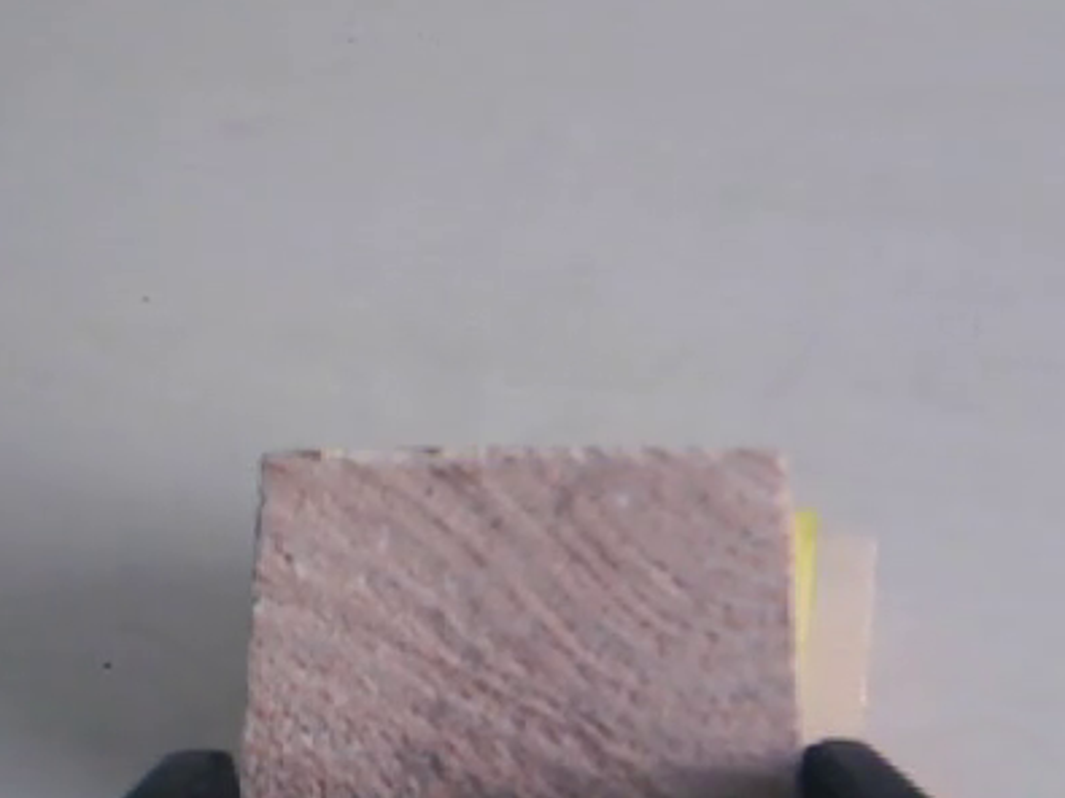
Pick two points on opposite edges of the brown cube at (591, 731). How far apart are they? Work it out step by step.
Real size ≈ 4.5 cm
Edges: (246, 728), (793, 734)
Size in pixels = √((793 - 246)² + (734 - 728)²) = 547 px
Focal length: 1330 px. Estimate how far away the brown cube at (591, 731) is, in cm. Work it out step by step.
Depth = focal length · real size / size in pixels = 1330 · 4.5 / 547 = 10.9 cm
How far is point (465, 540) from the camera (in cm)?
11.4
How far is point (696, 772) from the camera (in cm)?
10.9
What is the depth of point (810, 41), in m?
0.335
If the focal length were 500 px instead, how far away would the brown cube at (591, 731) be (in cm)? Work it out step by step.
Depth = focal length · real size / size in pixels = 500 · 4.5 / 547 = 4.1 cm
